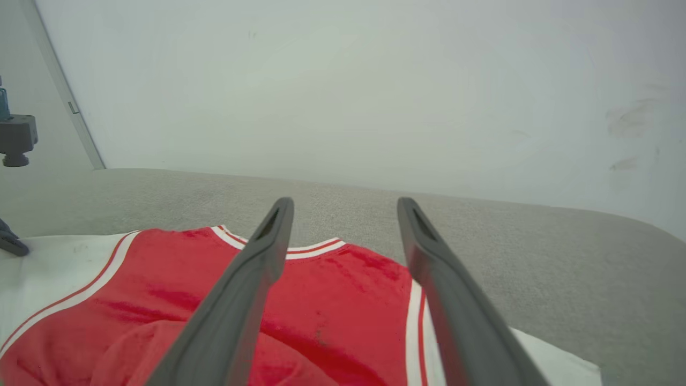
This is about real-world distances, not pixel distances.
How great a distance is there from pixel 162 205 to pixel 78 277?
15.4 cm

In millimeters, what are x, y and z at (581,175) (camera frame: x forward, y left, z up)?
(514, -489, 30)

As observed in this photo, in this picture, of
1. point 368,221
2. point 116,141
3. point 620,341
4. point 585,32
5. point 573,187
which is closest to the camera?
point 620,341

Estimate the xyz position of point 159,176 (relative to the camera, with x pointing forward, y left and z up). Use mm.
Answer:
(503, 357, 27)

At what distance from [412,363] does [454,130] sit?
1.550ft

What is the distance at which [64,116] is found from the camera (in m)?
0.748

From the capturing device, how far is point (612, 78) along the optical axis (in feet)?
1.411

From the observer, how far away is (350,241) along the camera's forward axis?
0.300 m

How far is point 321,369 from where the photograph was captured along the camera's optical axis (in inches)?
6.95

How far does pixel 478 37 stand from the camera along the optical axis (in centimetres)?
45.8

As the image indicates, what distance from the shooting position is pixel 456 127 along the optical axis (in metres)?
0.536

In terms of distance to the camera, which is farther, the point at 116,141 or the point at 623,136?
the point at 116,141

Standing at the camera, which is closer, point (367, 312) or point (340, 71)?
point (367, 312)

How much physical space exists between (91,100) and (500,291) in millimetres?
1103

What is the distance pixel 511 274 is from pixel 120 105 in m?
0.998

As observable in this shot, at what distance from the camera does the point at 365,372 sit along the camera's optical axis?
0.174m

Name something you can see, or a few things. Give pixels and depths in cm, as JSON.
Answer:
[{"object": "pale wall", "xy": [343, 80], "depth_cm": 54.9}]

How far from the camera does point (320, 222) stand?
33.6 cm
